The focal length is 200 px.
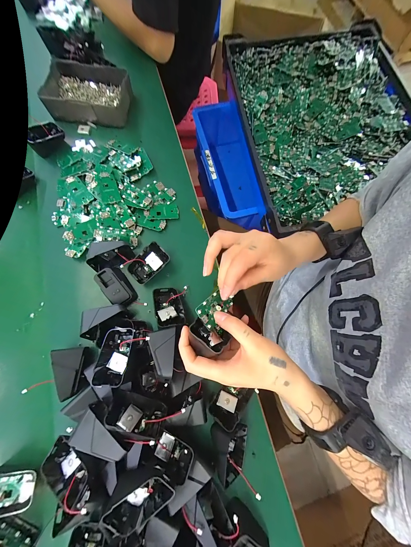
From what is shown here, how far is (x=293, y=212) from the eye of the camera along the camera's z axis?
0.451 m

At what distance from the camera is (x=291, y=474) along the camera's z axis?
904mm

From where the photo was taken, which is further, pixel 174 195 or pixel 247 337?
pixel 174 195

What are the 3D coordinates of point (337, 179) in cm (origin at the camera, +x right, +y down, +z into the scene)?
(31.4, -22.2, 46.9)

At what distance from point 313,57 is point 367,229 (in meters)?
0.645

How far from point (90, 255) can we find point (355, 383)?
39.0cm

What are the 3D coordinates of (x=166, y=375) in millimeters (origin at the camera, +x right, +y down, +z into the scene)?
(-49, 127, 245)

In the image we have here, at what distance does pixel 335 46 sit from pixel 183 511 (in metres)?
1.050

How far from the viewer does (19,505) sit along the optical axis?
25.2 centimetres

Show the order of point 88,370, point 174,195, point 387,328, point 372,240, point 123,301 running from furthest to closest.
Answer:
point 174,195 > point 123,301 > point 88,370 > point 372,240 > point 387,328

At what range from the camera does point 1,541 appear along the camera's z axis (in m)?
0.244

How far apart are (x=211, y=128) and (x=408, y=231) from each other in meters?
0.692

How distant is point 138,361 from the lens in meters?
0.271

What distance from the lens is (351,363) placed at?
9.08 inches

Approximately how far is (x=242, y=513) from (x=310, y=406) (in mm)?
193

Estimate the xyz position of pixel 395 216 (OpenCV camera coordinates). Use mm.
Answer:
(201, -61, 210)

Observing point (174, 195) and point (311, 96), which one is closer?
point (174, 195)

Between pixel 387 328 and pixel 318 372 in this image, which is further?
pixel 318 372

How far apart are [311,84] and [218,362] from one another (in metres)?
0.760

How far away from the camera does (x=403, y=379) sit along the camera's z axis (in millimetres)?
174

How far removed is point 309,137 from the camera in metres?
0.534

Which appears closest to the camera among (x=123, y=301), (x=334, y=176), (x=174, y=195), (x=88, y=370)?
(x=88, y=370)

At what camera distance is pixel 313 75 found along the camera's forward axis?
54.8 cm
